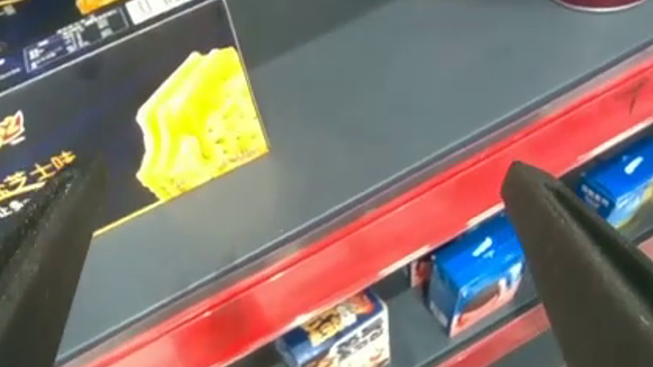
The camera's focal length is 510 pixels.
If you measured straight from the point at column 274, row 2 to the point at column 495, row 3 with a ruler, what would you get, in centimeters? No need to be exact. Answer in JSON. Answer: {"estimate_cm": 16}
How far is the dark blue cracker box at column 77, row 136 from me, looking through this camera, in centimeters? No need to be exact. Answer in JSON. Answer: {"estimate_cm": 23}
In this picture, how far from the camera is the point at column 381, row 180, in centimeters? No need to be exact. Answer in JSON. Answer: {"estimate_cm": 28}
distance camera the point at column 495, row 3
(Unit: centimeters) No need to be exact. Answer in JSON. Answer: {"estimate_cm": 37}
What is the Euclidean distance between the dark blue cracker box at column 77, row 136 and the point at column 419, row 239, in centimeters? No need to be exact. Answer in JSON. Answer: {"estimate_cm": 19}
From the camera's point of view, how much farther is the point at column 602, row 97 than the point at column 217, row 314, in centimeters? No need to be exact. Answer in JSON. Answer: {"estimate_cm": 6}
